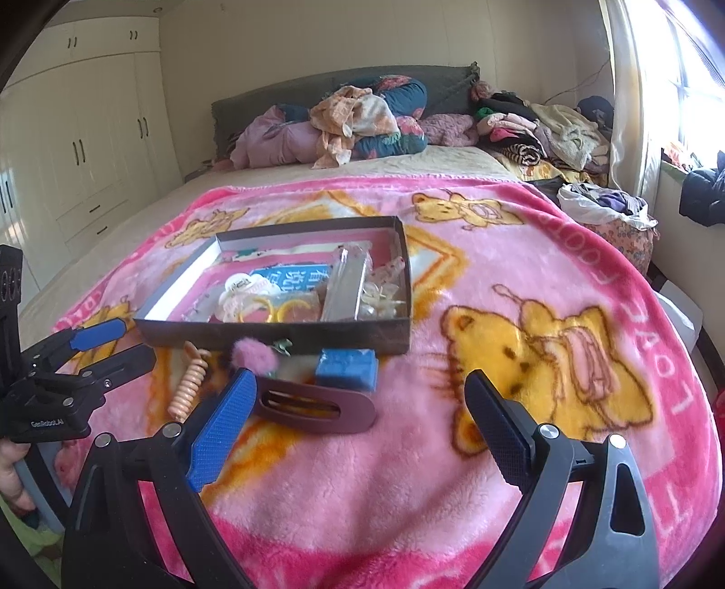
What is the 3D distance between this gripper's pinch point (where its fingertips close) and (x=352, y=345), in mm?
96

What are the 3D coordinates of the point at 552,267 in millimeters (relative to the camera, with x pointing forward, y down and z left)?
(308, -39, -258)

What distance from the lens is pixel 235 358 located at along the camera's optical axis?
20.6cm

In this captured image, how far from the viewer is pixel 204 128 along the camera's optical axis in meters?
2.051

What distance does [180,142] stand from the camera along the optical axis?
2138mm

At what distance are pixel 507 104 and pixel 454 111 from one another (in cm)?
41.7

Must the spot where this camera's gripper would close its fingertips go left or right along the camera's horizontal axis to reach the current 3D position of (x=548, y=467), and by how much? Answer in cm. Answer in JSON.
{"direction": "right", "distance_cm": 4.8}

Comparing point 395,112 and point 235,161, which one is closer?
point 395,112

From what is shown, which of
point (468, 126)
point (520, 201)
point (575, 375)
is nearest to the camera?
point (575, 375)

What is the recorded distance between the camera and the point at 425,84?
150.7cm

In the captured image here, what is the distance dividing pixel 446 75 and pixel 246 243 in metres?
1.994

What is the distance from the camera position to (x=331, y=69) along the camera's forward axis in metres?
1.672

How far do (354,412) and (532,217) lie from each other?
1.492 ft

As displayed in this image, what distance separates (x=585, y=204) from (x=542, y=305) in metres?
1.124

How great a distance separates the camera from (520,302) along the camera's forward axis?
0.865 feet

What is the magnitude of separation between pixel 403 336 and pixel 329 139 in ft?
3.789

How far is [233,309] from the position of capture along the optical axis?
264 millimetres

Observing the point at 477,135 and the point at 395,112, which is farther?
the point at 477,135

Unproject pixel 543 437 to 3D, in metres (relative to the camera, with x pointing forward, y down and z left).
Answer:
(0.061, 0.041, -0.054)

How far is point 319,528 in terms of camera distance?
124 millimetres

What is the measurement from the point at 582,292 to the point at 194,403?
0.426m

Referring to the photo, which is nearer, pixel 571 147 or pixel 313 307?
pixel 313 307

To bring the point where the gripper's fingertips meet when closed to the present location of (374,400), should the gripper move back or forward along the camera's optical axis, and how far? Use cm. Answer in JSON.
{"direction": "forward", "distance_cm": 6.5}

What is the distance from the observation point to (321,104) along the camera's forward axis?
108.4 cm

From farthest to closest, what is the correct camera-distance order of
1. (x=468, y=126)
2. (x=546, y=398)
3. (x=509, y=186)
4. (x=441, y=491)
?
(x=468, y=126) > (x=509, y=186) > (x=546, y=398) > (x=441, y=491)

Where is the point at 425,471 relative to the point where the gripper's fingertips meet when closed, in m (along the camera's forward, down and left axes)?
(0.016, 0.072, -0.040)

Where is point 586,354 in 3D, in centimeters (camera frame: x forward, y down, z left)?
(19.1, 5.3, -21.1)
